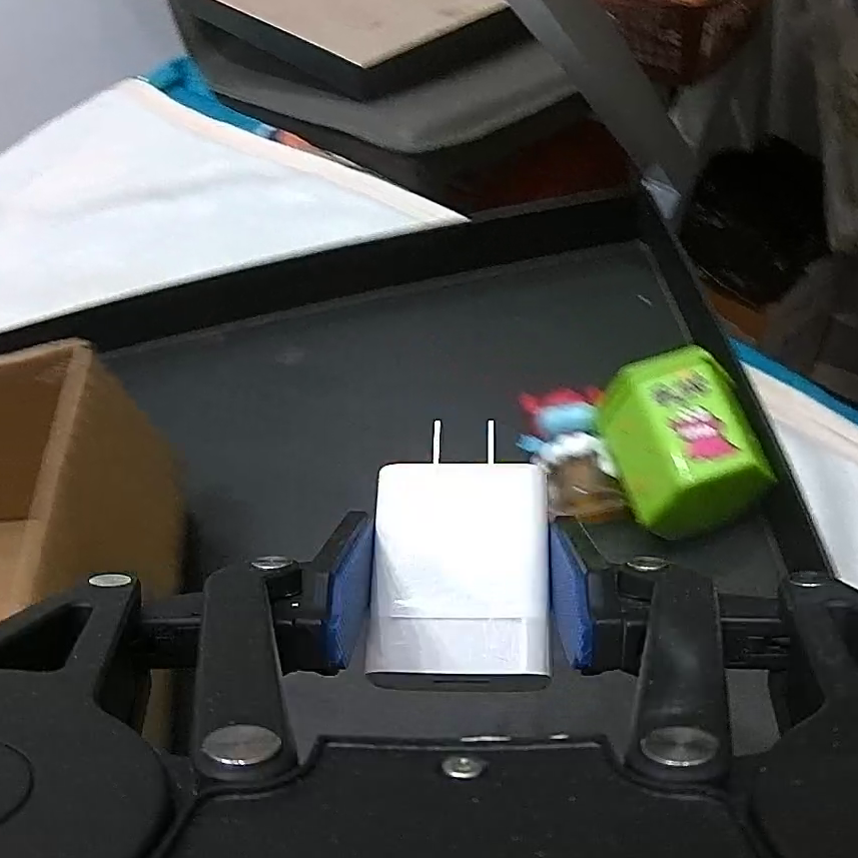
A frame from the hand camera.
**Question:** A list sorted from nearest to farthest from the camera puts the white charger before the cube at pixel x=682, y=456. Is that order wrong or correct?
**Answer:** Correct

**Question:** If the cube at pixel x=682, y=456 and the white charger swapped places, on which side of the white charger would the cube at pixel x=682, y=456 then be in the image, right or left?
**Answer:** Left

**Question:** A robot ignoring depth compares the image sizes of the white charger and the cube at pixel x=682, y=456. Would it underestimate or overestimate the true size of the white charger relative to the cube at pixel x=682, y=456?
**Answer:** Overestimate

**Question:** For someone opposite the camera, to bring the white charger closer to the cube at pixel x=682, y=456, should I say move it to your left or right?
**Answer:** Left

